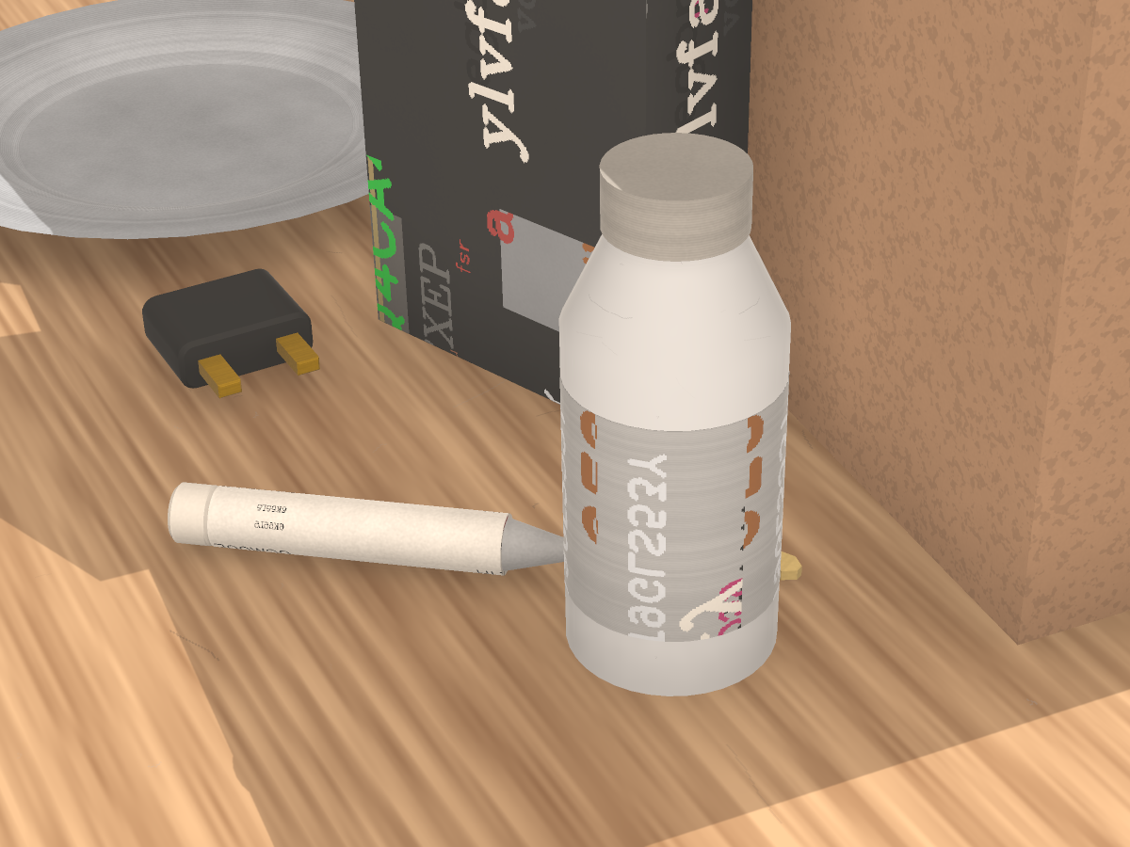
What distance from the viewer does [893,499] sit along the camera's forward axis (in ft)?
1.684

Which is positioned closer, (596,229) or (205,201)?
(596,229)

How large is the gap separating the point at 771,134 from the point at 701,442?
0.128 meters

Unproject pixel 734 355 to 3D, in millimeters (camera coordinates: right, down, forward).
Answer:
(33, -13, 420)

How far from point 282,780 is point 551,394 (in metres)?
0.153

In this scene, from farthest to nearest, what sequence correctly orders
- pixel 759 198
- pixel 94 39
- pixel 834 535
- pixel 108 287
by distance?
pixel 94 39 > pixel 108 287 > pixel 759 198 > pixel 834 535

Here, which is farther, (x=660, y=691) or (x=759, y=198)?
(x=759, y=198)

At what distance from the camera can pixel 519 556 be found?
0.492 metres

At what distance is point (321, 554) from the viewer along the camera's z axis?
0.501m

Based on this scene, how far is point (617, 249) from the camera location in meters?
0.421

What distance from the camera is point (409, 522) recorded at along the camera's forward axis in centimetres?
49.4

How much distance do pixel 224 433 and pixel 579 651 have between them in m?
0.131

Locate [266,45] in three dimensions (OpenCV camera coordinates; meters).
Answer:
(-0.103, -0.131, 0.743)

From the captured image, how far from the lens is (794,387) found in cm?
55.0

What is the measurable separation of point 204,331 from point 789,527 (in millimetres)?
165

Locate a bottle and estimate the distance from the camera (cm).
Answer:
(673, 425), 42.4 cm

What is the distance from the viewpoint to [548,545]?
492mm

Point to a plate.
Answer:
(179, 117)

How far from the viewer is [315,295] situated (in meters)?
0.611
